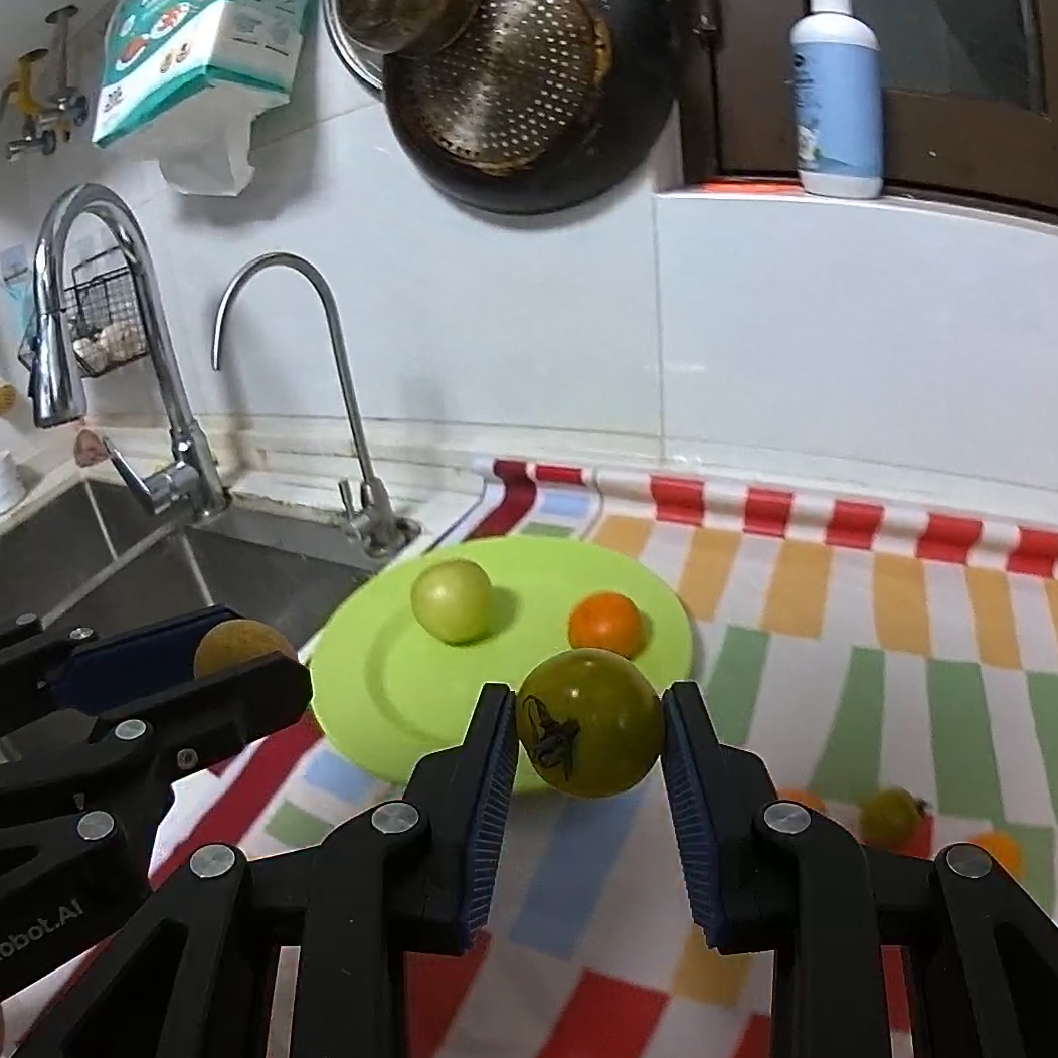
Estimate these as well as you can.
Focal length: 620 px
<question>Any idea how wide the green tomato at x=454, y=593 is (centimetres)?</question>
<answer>5 cm</answer>
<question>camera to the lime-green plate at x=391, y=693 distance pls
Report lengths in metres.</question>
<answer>0.33 m</answer>
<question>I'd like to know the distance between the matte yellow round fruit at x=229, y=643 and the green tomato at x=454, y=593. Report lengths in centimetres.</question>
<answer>22 cm</answer>
